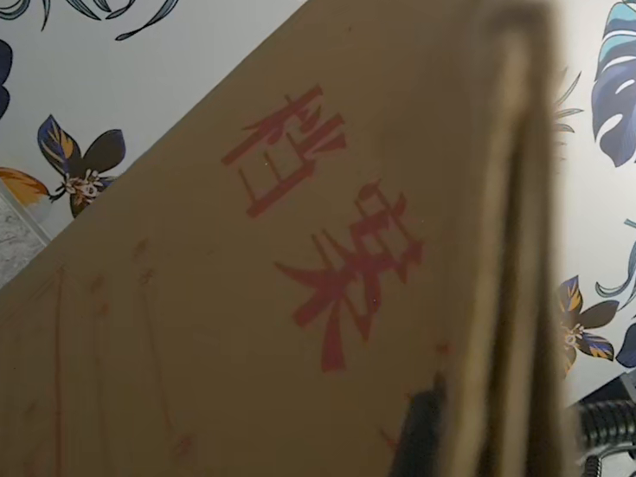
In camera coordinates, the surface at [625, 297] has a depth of 695 millimetres.
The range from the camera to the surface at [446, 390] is 96 millimetres.
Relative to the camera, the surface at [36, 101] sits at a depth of 670 millimetres.
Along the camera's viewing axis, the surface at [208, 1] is 600 millimetres out.
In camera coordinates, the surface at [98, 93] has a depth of 659 millimetres.
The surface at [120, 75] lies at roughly 647 millimetres from the camera.
